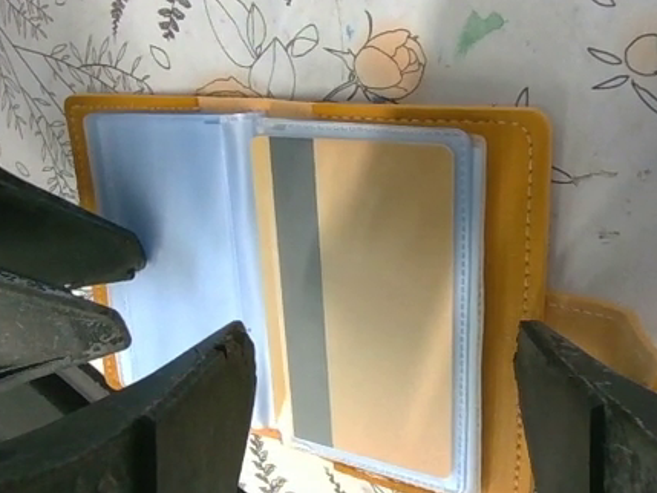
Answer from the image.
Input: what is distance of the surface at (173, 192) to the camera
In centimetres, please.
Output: Roughly 19.6 cm.
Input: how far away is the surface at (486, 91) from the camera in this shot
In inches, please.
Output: Roughly 5.6 in.
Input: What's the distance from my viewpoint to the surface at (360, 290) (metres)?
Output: Roughly 0.162 m.
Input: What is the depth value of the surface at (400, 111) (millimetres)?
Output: Roughly 154 mm.
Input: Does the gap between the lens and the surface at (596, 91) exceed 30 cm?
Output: No.
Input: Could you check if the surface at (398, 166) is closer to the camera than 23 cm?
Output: Yes.
